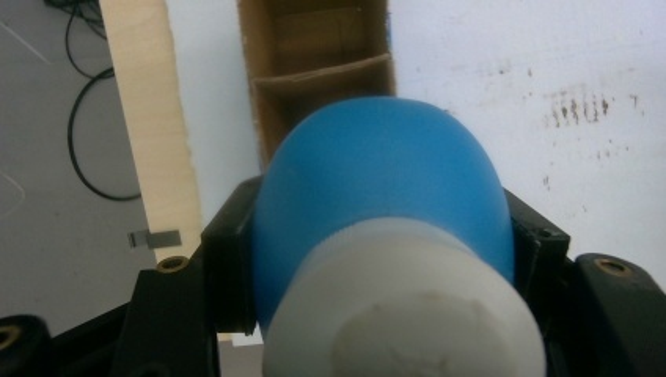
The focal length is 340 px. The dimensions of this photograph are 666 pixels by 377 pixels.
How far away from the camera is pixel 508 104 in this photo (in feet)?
1.266

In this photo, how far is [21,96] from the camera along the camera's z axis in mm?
1087

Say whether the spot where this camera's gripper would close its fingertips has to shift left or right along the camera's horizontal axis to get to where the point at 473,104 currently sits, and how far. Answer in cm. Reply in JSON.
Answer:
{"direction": "right", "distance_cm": 15.2}

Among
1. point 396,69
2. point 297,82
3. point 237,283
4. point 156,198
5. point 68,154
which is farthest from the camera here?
point 68,154

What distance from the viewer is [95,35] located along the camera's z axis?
1061mm

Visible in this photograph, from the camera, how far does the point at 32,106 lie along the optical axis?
1.089 metres

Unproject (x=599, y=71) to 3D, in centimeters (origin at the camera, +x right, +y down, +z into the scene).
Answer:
(30.1, -13.1, 37.8)

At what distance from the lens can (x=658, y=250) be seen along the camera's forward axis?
1.316 ft

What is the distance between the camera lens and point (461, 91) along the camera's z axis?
38.5cm

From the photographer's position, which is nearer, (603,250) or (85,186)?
(603,250)

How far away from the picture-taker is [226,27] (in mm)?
388

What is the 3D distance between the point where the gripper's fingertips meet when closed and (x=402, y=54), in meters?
0.320

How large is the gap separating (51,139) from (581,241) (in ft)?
4.646

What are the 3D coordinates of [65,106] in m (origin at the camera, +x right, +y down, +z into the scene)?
(-0.858, -0.264, 1.086)

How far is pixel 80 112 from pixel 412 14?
1.151 metres

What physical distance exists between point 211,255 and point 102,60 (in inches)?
50.59

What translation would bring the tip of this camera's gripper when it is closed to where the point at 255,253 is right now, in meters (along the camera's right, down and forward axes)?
(-0.028, 0.009, -0.034)

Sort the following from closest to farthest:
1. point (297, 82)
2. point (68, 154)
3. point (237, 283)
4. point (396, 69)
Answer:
point (237, 283)
point (297, 82)
point (396, 69)
point (68, 154)

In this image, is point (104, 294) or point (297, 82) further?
point (104, 294)

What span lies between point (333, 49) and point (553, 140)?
27.3 cm

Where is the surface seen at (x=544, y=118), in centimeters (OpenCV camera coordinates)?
(24.4, -7.9, 38.7)

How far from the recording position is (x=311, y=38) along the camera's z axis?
14.90 inches

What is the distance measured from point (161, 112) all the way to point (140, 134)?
4.0 centimetres

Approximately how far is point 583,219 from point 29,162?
1.481m

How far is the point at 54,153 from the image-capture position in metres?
1.103

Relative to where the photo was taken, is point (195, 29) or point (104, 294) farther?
point (104, 294)

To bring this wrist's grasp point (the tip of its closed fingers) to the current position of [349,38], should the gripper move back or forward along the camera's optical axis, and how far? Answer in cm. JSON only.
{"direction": "forward", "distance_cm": 26.5}
